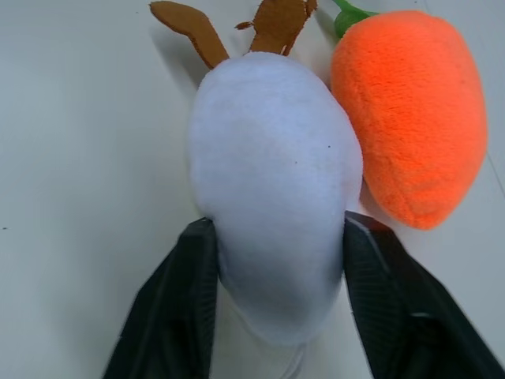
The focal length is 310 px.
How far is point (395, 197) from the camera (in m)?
0.128
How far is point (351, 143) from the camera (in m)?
0.098
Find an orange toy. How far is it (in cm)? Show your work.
Pixel: (405, 83)
Opposite edges: (380, 15), (453, 209)
Apparent span = √((453 − 380)² + (209 − 15)²) = 207 px
Actual span ≈ 8.6 cm
Depth = focal length × actual span / apparent span = 310 × 8.6 / 207 = 12.9 cm
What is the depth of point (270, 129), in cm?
8.2
